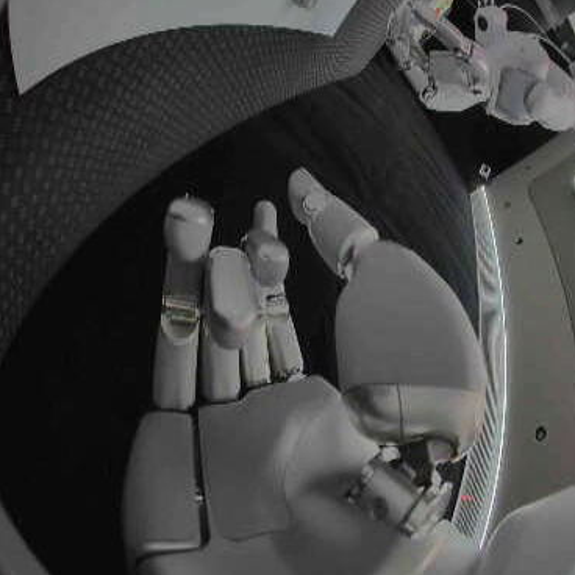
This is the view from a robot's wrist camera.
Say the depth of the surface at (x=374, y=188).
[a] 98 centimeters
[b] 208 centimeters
a

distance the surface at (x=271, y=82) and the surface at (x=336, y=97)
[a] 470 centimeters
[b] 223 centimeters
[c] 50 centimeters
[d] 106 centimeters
d

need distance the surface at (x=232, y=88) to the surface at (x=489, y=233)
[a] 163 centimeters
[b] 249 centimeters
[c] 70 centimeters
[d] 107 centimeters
b

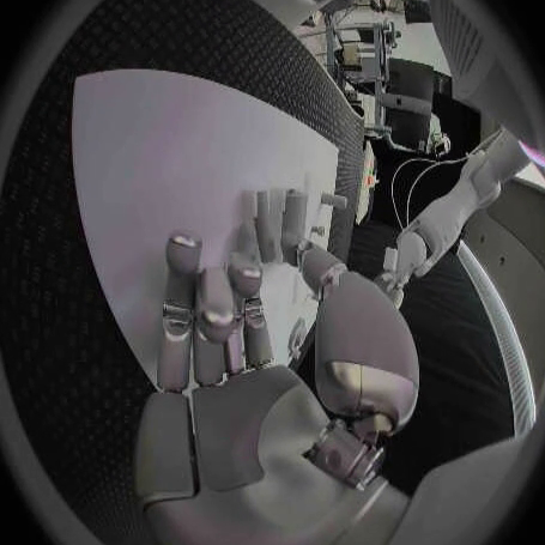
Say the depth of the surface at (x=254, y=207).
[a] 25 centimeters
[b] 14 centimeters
b

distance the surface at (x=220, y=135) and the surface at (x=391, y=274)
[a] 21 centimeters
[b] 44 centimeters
b

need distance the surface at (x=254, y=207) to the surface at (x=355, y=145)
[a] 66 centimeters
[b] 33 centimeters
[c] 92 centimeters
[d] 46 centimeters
d

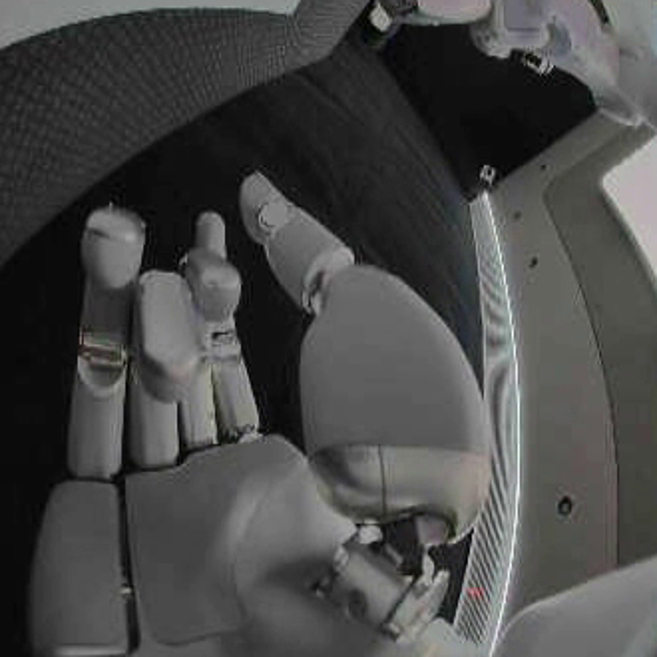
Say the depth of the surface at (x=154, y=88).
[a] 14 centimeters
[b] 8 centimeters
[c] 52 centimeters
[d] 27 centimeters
a

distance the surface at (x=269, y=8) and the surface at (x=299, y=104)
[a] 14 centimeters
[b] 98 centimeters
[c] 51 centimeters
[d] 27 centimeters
b

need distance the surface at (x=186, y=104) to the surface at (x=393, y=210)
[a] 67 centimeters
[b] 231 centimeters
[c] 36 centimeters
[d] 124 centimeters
d

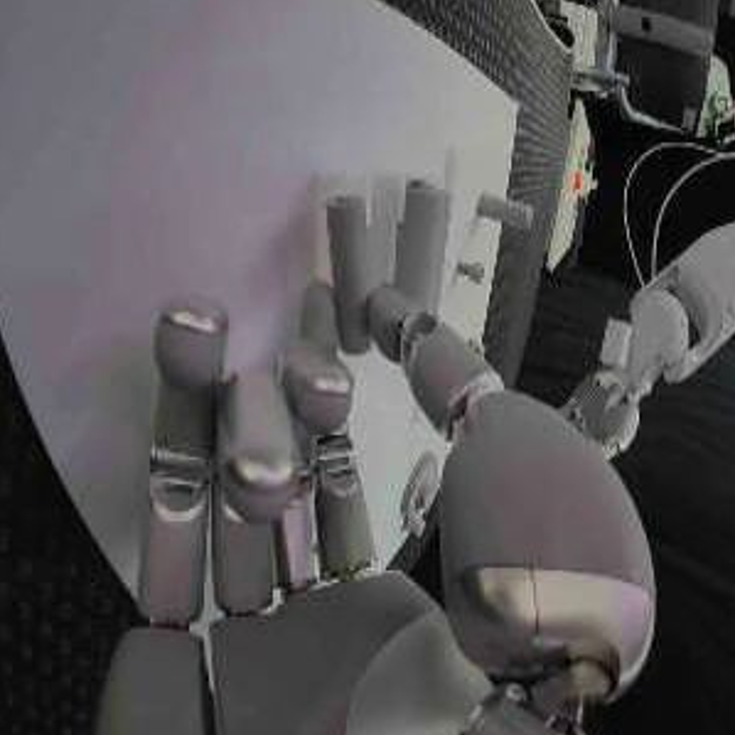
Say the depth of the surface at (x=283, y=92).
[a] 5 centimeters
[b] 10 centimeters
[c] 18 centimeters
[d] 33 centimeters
b

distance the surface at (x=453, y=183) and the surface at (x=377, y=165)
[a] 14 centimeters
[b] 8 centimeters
b

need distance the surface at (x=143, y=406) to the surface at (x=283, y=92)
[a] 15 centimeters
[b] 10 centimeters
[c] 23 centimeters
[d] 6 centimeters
b

